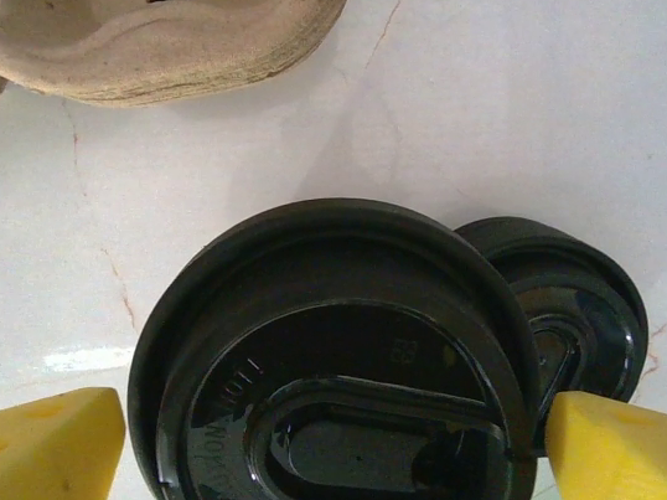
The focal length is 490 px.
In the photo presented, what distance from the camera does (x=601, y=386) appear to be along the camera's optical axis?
0.179 meters

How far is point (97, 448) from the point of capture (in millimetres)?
85

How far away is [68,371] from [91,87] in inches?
6.03

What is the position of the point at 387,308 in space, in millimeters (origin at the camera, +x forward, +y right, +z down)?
(85, 9, 10)

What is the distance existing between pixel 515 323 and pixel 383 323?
0.104ft

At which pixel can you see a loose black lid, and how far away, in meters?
(573, 308), 0.172 meters

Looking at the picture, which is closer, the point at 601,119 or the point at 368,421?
the point at 368,421

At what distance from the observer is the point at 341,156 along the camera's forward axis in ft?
0.660

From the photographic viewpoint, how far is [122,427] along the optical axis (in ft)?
0.313

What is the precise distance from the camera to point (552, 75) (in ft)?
0.643

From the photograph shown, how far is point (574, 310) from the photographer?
172mm

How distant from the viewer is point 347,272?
8.7cm

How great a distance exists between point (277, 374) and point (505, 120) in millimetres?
158

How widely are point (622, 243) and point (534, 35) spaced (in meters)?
0.098

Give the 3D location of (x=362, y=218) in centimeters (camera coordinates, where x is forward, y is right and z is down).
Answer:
(9.4, 0.6, -0.6)

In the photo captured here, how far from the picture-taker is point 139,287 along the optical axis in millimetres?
210

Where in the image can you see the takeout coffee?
(331,376)
